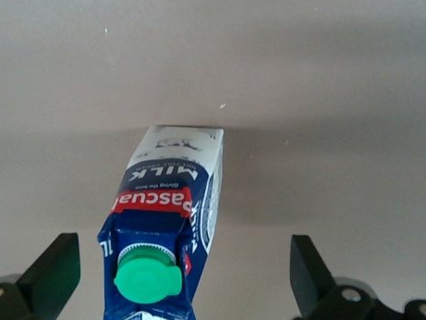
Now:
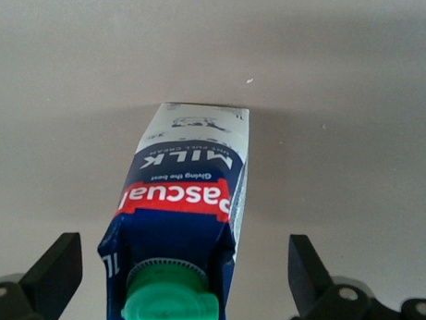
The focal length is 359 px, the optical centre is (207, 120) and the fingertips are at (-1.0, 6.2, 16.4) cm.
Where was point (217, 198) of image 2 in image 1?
[181, 200]
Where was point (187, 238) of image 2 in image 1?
[159, 229]
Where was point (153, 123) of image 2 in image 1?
[142, 143]
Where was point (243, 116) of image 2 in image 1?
[216, 135]
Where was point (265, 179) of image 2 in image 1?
[241, 187]
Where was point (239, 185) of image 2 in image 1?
[208, 192]
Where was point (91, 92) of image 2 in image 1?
[90, 117]
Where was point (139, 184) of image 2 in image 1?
[126, 192]
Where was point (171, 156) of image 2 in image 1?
[151, 171]
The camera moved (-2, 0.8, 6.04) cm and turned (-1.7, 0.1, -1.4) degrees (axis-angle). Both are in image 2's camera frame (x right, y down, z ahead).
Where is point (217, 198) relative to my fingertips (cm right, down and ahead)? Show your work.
Same point in image 1: (181, 200)
Lens distortion: small
With the camera's turn undone = (181, 200) rotated by (1.7, -0.1, 1.4) degrees = (179, 188)
Shift in x = 179 - 217 = -38 px
Pixels from centre = 179 - 207 = -28 px
Depth = (focal length · move right - pixels from centre · move ahead) / shift = (359 · (-2) - (-28) · 6.04) / (-38) = (-718 - (-169.12)) / (-38) = -548.88 / (-38) = 14.4 cm
Right of the camera = (x - centre x) · depth / focal length = (217 - 207) · 14.4 / 359 = 0.4 cm
Down from the camera = (y - centre y) · depth / focal length = (198 - 120) · 14.4 / 359 = 3.1 cm
Offset = (right, down, depth) - fingertips = (0.4, 3.1, 14.4) - (-1.0, 6.2, 16.4) = (1.4, -3.1, -2.0) cm
Would closing now pinch that exact spot? no
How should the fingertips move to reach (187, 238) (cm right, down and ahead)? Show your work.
Same point in image 1: (159, 229)
Lens distortion: small
With the camera's turn undone = (159, 229) rotated by (1.7, -0.1, 1.4) degrees = (156, 216)
Shift in x = 156 - 187 = -31 px
Pixels from centre = 156 - 207 = -51 px
Depth = (focal length · move right - pixels from centre · move ahead) / shift = (359 · (-2) - (-51) · 6.04) / (-31) = (-718 - (-308.04)) / (-31) = -409.96 / (-31) = 13.2 cm
Right of the camera = (x - centre x) · depth / focal length = (187 - 207) · 13.2 / 359 = -0.7 cm
Down from the camera = (y - centre y) · depth / focal length = (238 - 120) · 13.2 / 359 = 4.3 cm
Offset = (right, down, depth) - fingertips = (-0.7, 4.3, 13.2) - (-1.0, 6.2, 16.4) = (0.3, -1.9, -3.2) cm
Would closing now pinch that exact spot? no
